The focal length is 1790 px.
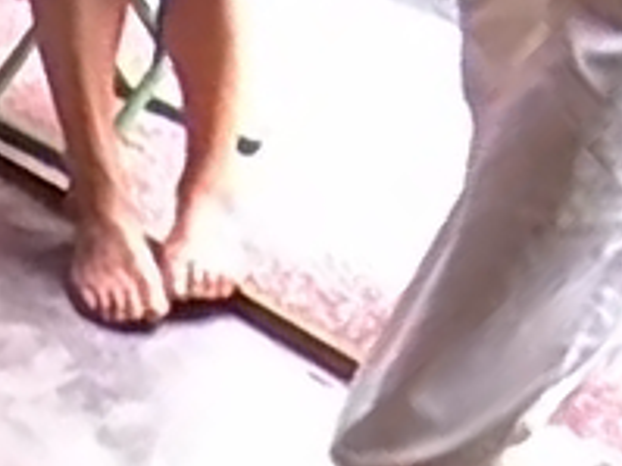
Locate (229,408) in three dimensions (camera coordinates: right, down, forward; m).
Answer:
(-0.076, 0.163, 1.677)

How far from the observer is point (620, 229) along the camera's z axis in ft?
4.638

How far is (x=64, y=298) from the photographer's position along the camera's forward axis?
70.48 inches

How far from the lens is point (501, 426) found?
1.469 m

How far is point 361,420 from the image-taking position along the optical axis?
1.466 metres

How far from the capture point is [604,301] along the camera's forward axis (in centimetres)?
144.1

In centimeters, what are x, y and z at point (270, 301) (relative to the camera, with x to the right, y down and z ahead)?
(-4.2, 7.1, 186.5)

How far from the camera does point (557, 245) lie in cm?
141.3

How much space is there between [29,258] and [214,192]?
0.218 meters

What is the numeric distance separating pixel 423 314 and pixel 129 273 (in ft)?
1.384

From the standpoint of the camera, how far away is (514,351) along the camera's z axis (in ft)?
4.776

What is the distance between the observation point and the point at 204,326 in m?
1.782

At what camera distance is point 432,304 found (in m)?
1.442

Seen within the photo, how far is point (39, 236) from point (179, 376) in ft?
1.071

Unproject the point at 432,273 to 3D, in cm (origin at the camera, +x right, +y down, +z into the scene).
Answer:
(9.5, 3.2, 143.6)
